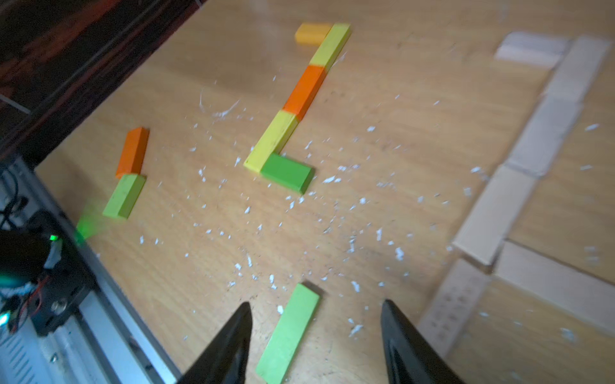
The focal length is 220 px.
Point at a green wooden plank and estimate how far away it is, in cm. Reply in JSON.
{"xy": [122, 200], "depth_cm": 30.2}
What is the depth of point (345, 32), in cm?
33.9
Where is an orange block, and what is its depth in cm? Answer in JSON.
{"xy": [133, 154], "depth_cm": 33.8}
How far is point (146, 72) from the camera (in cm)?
46.4
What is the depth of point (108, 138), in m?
0.396
